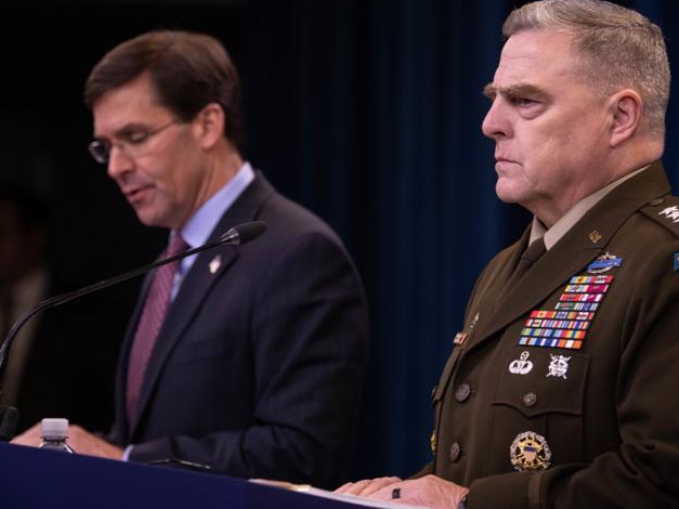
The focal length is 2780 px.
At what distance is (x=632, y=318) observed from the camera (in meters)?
3.49

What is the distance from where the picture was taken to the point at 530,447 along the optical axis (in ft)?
11.8

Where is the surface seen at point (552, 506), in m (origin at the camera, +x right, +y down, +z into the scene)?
(0.26, 0.30, 3.36)

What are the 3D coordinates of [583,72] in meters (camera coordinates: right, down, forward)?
(0.34, -0.25, 3.83)

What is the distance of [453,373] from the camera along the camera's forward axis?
4.00 m

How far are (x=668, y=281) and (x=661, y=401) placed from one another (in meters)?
0.21

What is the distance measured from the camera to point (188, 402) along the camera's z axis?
209 inches

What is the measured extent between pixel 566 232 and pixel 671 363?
0.59 meters

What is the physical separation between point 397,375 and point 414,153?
2.52 ft

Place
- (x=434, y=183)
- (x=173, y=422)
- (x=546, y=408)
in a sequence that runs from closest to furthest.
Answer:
1. (x=546, y=408)
2. (x=173, y=422)
3. (x=434, y=183)

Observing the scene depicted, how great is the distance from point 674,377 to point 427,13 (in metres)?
5.68

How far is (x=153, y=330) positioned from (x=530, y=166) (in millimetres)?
1963

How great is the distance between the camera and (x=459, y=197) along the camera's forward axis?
8.46 meters

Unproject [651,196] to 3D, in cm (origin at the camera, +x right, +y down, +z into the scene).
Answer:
(43, -8, 381)

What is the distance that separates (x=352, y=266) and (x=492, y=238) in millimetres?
2690

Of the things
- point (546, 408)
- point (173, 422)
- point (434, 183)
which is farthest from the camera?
point (434, 183)

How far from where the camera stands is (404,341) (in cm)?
917

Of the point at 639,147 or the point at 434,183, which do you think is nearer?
the point at 639,147

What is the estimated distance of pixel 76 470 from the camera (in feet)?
10.4

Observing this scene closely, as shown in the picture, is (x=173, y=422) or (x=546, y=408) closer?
(x=546, y=408)

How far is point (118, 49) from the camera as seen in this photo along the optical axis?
587cm

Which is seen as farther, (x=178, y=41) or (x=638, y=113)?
(x=178, y=41)

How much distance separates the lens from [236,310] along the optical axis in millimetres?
5301
